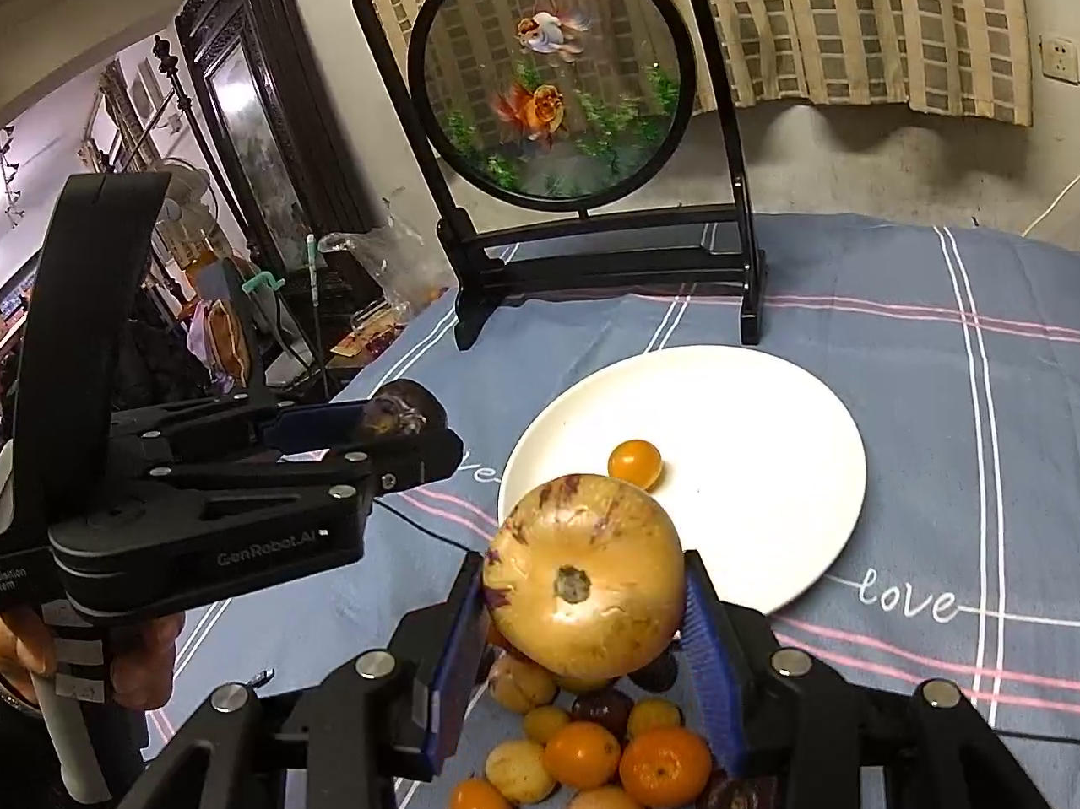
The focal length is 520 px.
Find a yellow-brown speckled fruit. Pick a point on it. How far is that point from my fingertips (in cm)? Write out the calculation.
Where the fingertips would meet: at (590, 576), depth ≈ 12.9 cm
Yellow-brown speckled fruit: at (585, 577), depth ≈ 10.0 cm
Ahead = object depth − fingertip depth = 10.0 − 12.9 = -2.9 cm
Right of the fingertips ≈ -0.1 cm
Down from the fingertips ≈ -0.8 cm
Distance = √(ahead² + right² + down²) = √((-2.9)² + (-0.1)² + (-0.8)²) = 3.0 cm
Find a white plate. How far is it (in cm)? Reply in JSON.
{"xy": [763, 451], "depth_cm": 36.1}
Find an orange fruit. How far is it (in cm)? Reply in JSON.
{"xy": [665, 763], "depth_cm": 20.7}
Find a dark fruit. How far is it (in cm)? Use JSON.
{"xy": [609, 707], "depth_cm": 25.5}
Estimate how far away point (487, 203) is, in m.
1.367
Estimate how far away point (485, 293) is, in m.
0.636
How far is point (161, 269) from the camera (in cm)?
241.0
